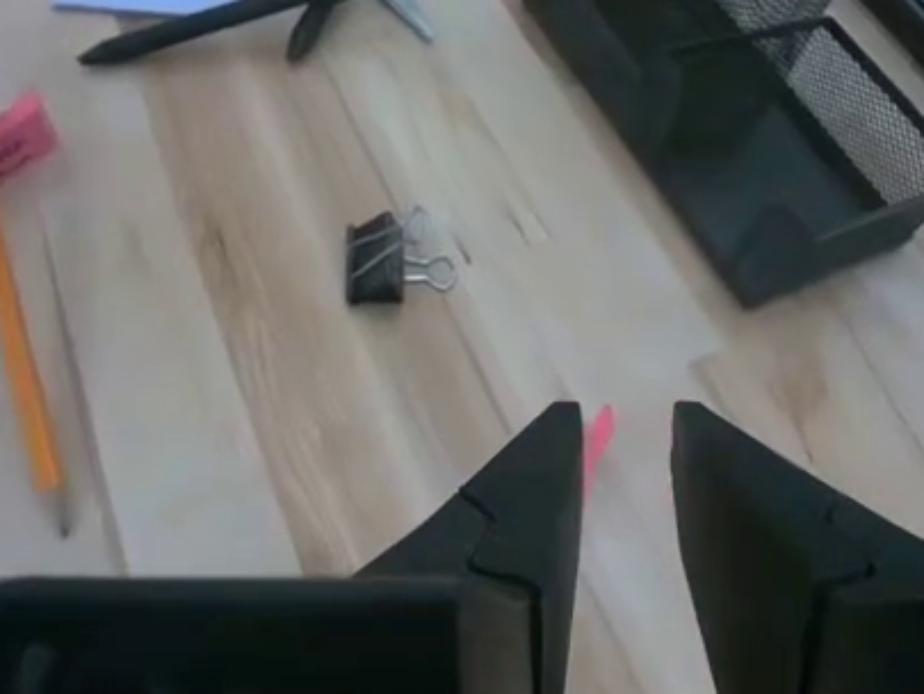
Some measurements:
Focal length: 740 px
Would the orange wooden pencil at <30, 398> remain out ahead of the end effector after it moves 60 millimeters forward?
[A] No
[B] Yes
[B]
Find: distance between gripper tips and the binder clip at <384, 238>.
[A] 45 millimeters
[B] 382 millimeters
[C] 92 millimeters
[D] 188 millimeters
[D]
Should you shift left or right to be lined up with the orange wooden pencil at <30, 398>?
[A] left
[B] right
[A]
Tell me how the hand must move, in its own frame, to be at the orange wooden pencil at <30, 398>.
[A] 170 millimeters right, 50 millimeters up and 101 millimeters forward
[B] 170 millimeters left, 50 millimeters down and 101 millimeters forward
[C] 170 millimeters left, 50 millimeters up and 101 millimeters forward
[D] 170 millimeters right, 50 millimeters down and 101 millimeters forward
[B]
